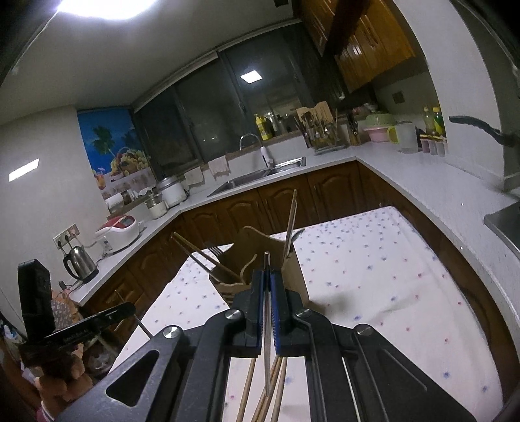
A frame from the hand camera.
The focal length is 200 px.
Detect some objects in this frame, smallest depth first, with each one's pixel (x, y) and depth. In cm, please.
- brown cardboard box: [245, 255]; 36.3 cm
- white red rice cooker: [118, 232]; 105.4 cm
- yellow bottle: [260, 121]; 162.3 cm
- metal sink: [235, 182]; 173.1 cm
- white red rice cooker: [173, 193]; 178.6 cm
- white cloth: [219, 165]; 189.0 cm
- white cloth: [194, 176]; 199.5 cm

